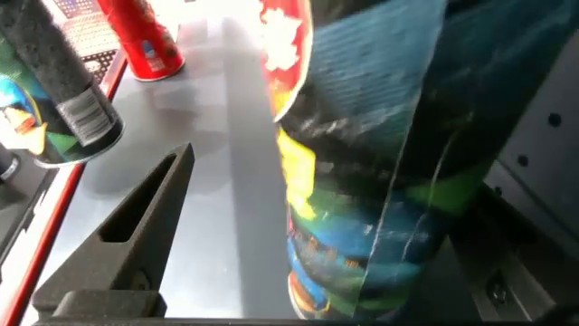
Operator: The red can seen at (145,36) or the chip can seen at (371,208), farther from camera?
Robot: It's the red can.
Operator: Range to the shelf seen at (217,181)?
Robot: Roughly 0.255 m from the viewpoint.
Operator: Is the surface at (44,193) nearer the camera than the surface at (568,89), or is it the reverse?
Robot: the surface at (568,89)
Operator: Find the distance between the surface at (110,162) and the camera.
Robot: Estimated at 0.284 m.
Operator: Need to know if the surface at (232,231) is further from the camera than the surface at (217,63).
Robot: No.
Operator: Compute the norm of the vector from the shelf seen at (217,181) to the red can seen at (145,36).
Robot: Looks like 0.199 m.
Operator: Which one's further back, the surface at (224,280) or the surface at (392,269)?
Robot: The surface at (224,280) is further away.
